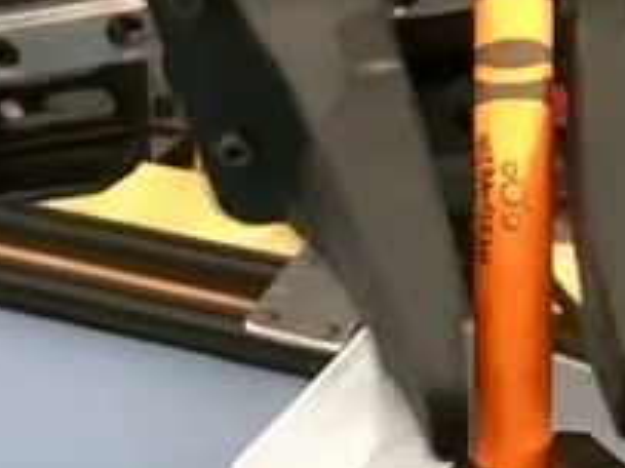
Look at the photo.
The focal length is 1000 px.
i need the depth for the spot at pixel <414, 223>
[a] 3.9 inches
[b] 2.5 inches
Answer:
a
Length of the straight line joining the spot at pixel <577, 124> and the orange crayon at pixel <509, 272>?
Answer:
0.7 inches.
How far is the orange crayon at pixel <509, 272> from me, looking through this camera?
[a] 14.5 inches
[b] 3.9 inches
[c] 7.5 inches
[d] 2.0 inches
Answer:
b
